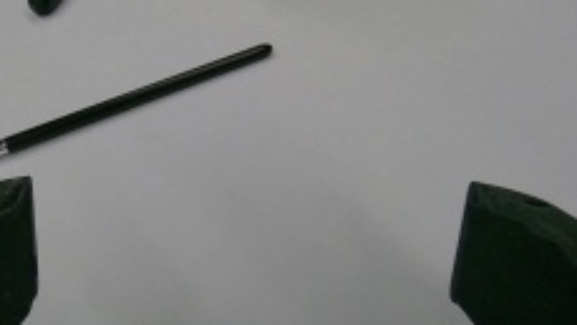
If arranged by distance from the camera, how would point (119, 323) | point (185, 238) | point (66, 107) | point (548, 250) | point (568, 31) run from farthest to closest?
point (568, 31)
point (66, 107)
point (185, 238)
point (119, 323)
point (548, 250)

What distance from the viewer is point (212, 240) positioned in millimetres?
176

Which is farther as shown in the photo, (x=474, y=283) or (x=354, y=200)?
(x=354, y=200)

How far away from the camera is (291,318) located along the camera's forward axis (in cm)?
16.2

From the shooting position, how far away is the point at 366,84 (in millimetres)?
228

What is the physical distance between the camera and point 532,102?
0.227m

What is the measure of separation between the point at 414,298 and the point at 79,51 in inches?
6.59

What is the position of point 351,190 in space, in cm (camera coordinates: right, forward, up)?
(2.0, 19.4, -0.9)

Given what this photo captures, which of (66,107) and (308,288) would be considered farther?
(66,107)

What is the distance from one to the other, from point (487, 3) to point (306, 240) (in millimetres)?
155

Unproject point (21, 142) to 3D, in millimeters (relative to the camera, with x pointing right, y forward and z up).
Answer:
(-100, 192, 8)

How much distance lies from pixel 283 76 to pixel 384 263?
0.089 meters

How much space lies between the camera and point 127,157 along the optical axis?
19.5cm

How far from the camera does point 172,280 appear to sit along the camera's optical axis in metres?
0.166

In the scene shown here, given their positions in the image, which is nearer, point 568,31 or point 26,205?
point 26,205

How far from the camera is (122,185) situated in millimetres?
187

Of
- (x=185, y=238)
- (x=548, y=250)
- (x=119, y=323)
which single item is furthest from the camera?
(x=185, y=238)

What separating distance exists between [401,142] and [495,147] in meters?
0.032

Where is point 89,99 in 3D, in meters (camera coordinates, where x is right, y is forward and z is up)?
(-0.081, 0.212, 0.026)

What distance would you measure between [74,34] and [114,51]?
0.080 feet

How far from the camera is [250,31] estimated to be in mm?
245

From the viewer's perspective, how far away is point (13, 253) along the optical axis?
7.9cm

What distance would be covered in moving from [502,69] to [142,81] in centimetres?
14.6
